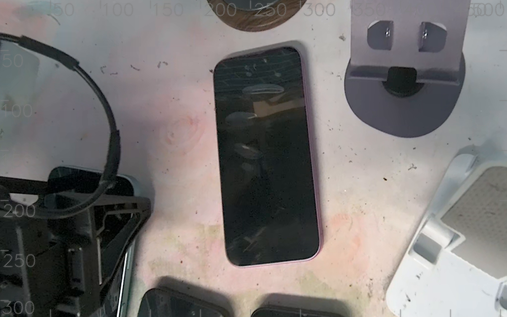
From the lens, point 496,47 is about 20.4 cm away.
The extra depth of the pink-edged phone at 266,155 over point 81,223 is 3.8 cm.
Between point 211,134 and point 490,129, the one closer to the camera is point 490,129.
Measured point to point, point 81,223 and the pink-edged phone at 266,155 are 11.4 cm apart.
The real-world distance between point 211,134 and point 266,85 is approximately 5.9 cm.
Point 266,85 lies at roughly 25.7 cm from the camera.
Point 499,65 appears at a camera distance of 20.1 cm.
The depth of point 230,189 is 25.8 cm.
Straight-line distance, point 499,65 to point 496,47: 1.3 cm.
